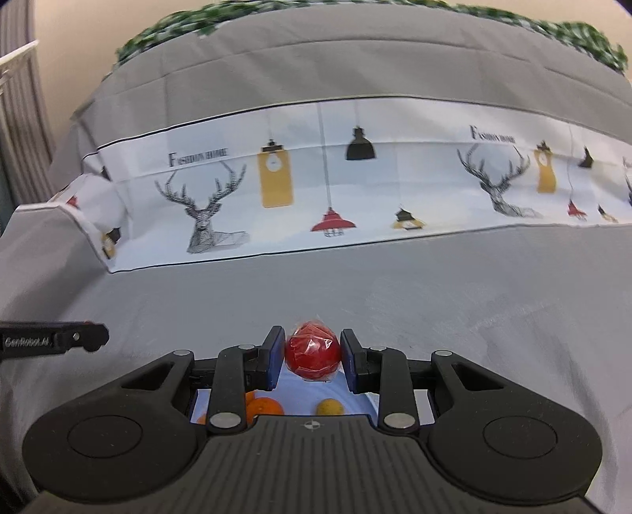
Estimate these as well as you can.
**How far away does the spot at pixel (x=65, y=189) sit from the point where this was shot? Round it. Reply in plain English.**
Looks like 19 inches.

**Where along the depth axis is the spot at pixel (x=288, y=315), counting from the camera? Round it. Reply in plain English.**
Looks like 15 inches.

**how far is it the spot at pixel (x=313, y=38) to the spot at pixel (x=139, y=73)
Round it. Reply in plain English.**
Roughly 15 inches in a straight line.

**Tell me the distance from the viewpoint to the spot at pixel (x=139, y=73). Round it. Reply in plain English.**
Roughly 18 inches from the viewpoint.

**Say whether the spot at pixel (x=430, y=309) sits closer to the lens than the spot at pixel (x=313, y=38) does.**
yes

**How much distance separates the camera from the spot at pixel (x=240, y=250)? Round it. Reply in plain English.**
The spot at pixel (x=240, y=250) sits about 20 inches away.

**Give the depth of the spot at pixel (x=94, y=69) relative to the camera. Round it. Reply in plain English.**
About 21 inches.

